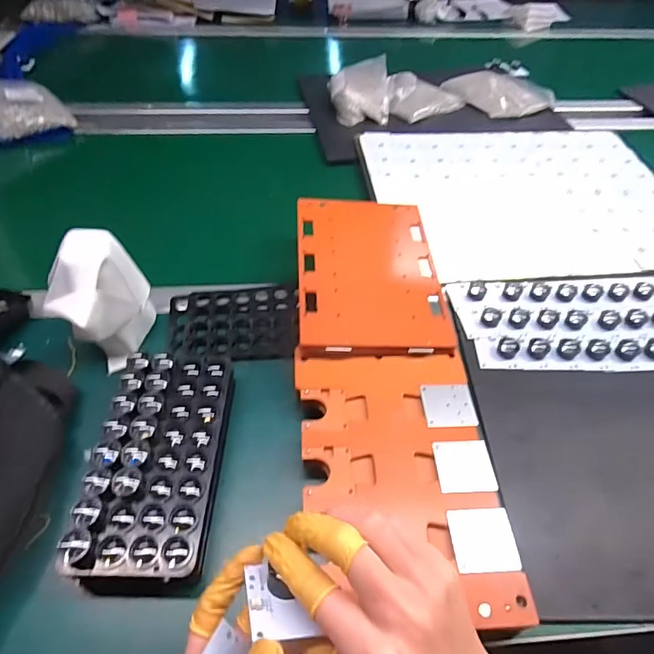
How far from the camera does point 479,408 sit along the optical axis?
0.462 meters

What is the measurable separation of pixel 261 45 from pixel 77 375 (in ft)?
3.786

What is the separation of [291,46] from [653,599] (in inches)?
55.07

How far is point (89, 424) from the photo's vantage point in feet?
1.436

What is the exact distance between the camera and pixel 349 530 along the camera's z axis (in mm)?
228

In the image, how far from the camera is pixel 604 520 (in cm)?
39.3

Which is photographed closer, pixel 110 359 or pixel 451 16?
pixel 110 359

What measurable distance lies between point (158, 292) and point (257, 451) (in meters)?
0.233

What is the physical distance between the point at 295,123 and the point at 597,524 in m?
0.766

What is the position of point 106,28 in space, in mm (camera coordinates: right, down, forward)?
(-568, -768, 1154)

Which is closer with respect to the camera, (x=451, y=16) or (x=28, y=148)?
(x=28, y=148)

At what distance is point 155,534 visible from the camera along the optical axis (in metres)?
0.341

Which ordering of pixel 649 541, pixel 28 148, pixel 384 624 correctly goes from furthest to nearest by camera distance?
pixel 28 148, pixel 649 541, pixel 384 624

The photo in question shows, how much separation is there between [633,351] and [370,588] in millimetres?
437

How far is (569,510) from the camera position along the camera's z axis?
15.68 inches

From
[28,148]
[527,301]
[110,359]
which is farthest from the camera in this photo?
[28,148]

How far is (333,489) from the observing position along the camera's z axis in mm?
372

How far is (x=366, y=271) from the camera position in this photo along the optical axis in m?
0.513

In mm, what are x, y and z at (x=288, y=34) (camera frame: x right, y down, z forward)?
(-106, -799, 1224)

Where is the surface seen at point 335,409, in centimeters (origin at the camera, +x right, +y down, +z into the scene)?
(0.8, 7.7, 42.1)

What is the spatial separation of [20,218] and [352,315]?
74.3 cm

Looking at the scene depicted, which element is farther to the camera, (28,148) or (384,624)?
(28,148)

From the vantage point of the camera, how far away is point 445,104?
0.865m
